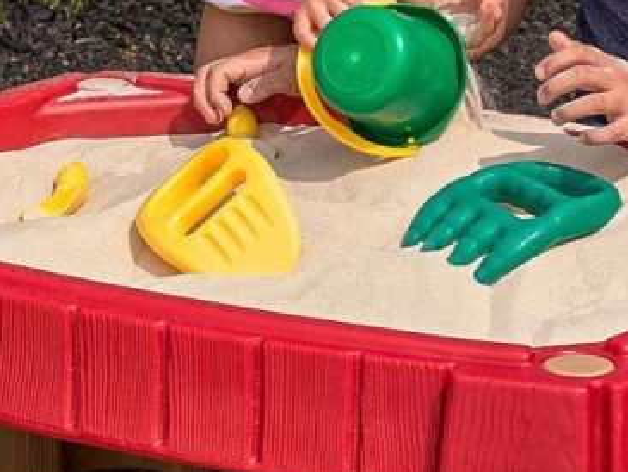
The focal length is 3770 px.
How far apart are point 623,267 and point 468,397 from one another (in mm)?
573

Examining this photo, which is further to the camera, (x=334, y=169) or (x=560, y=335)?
(x=334, y=169)

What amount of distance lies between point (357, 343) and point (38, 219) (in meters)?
0.87

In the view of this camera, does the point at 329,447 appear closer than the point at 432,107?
Yes

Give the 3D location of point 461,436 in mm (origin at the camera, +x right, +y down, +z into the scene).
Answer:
(117, 159, 2989)

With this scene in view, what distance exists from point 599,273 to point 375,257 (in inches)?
9.9

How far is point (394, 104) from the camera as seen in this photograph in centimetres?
385

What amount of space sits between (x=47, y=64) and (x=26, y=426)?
3.65 metres

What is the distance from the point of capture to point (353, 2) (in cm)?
407

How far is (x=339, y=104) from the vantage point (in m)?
3.84

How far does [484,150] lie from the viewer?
13.2 ft

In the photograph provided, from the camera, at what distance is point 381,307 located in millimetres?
3468

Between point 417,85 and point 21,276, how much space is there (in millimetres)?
643

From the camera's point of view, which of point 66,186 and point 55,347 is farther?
point 66,186

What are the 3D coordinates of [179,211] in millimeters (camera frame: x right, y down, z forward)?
(-134, -25, 3760)

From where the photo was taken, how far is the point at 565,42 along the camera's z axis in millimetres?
3612

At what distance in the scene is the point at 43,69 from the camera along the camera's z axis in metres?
6.94

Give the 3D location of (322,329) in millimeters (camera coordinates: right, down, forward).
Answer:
(7, 78, 3120)

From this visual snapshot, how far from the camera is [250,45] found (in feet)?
16.6

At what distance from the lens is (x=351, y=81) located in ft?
12.5

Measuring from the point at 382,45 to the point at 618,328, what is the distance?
1.84 ft
